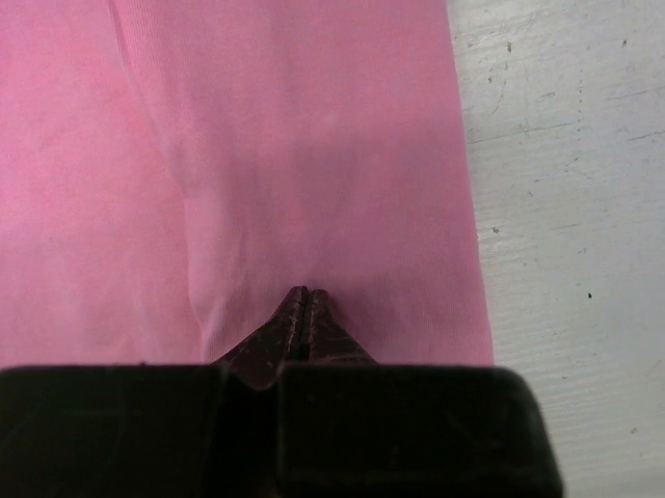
(1) Quick check: fingertips to the pink cloth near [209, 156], along the approach axis, how far?
Solution: ~2.9 cm
(2) The pink cloth is to the right of the end effector, true?
Solution: no
